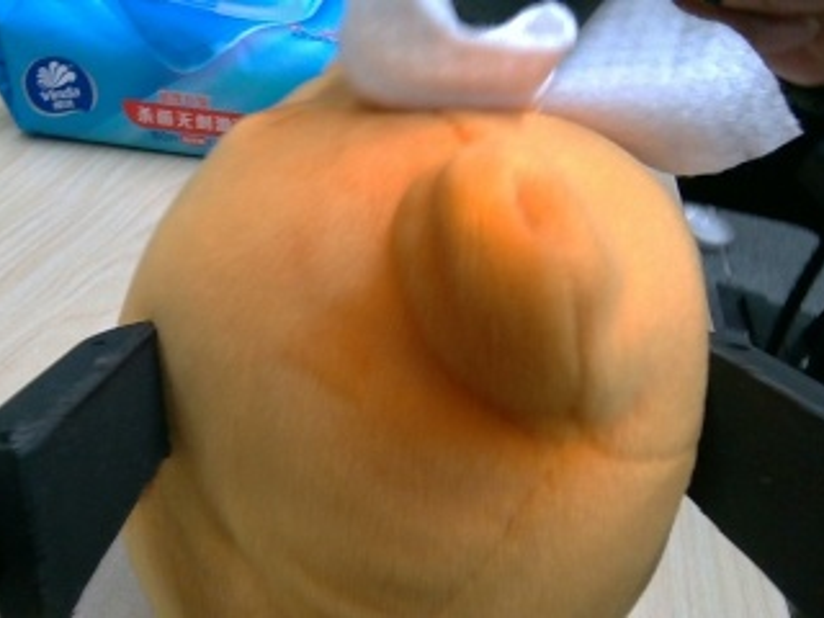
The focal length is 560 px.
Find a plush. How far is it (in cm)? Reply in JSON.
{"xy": [418, 289], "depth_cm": 6.9}
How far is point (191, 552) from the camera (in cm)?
8.6
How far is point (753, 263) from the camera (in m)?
1.455
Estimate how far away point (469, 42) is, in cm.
8.5
